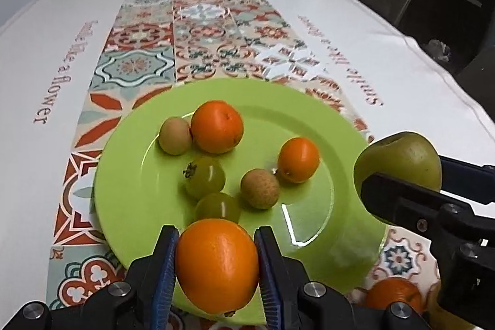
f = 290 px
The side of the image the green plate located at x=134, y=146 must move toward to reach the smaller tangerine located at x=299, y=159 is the right.
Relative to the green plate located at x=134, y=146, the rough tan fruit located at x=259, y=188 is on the right in the image.
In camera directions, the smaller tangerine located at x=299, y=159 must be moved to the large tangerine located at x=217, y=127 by 6 cm to the left, 2 cm up and 1 cm forward.
